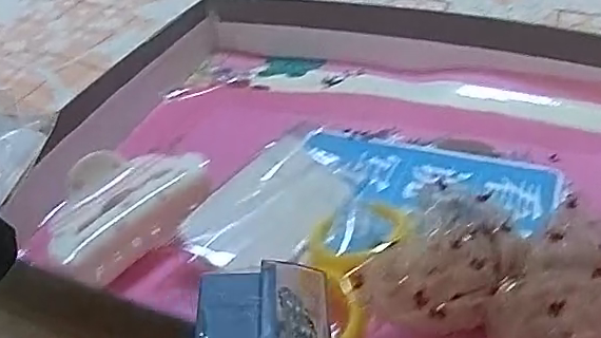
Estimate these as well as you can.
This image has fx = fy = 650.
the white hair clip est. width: 2.0 in.
